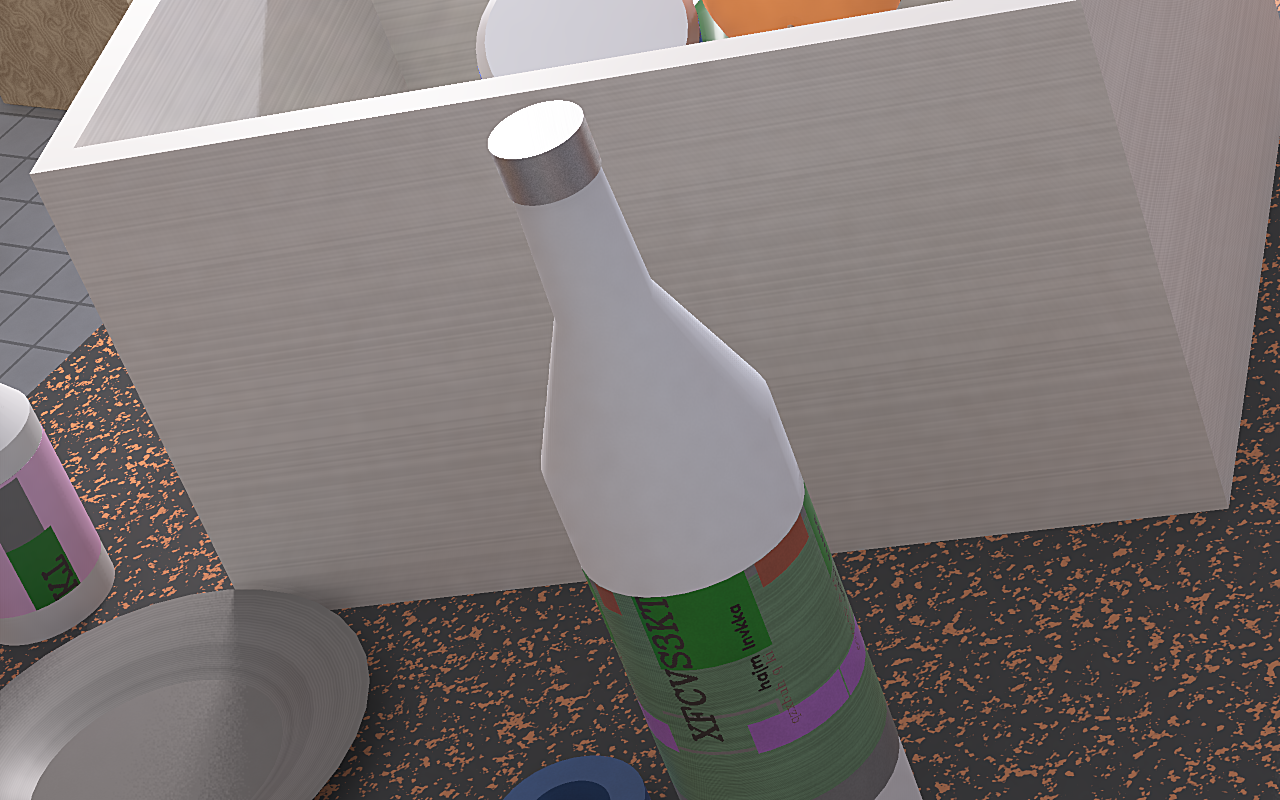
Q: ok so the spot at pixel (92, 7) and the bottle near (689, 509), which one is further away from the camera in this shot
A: The spot at pixel (92, 7).
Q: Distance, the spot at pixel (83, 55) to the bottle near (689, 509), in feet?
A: About 7.2 ft.
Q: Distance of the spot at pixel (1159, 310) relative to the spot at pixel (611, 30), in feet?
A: About 0.8 ft.
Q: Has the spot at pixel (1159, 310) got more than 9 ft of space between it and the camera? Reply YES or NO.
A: NO.
